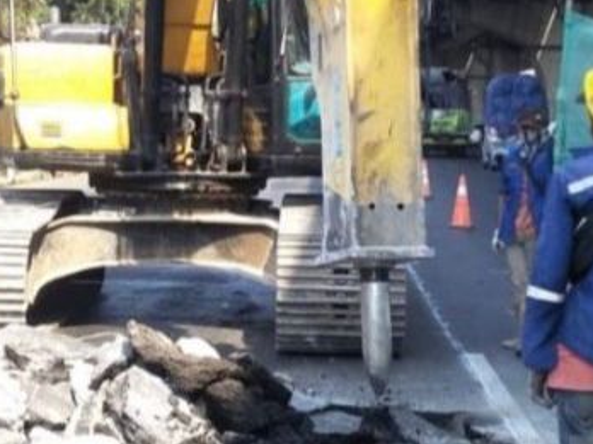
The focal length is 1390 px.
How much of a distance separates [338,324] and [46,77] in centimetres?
278

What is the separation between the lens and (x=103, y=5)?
12126 mm

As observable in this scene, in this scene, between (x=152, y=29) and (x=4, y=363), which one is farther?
(x=152, y=29)

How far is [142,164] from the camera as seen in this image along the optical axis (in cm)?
993

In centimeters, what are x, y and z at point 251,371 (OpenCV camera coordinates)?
(-24, 79, 739)

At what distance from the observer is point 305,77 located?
9.50 metres

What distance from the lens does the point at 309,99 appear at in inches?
378

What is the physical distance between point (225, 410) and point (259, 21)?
12.7 ft

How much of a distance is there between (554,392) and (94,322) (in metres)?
6.99

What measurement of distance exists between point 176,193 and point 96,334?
1.19 meters

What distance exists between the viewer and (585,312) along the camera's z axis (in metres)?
4.28

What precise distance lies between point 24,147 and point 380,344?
450 centimetres

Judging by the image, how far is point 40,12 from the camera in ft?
79.1

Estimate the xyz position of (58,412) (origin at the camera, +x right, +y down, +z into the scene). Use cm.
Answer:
(-114, 92, 678)

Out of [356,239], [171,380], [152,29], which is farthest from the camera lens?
[152,29]

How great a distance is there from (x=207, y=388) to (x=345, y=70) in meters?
2.00

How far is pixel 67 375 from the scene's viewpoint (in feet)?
24.2

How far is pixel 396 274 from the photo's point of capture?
9389 mm

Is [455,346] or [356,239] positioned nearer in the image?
[356,239]

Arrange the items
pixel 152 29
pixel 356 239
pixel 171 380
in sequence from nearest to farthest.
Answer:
pixel 356 239, pixel 171 380, pixel 152 29

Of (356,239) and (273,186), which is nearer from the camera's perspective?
(356,239)

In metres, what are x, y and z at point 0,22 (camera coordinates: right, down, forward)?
(-2.18, -1.47, 10.34)

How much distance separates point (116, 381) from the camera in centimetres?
695
